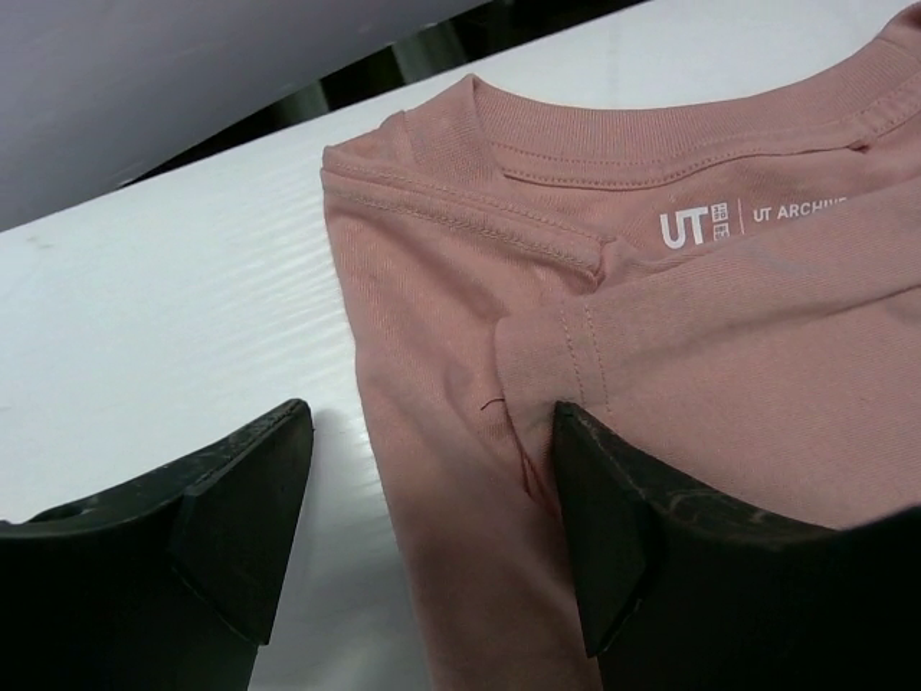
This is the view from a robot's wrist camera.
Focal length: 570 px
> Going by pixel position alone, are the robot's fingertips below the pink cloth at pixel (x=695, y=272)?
yes
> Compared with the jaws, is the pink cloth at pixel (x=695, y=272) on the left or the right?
right
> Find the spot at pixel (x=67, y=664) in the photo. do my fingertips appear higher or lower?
higher
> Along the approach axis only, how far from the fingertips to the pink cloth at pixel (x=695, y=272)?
2.9 cm
